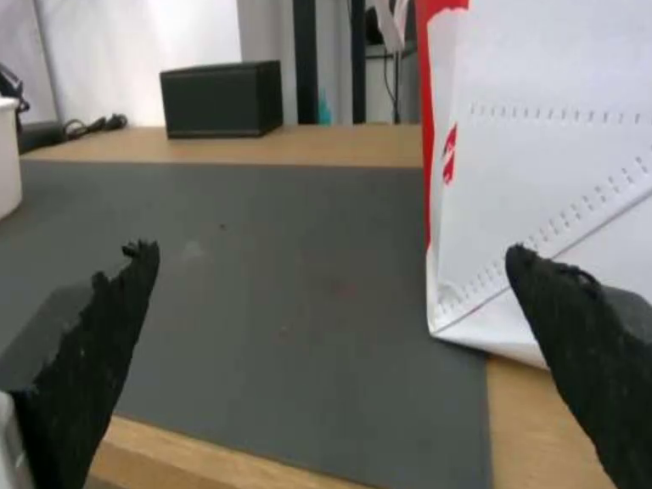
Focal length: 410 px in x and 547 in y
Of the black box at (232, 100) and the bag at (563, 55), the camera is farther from the black box.
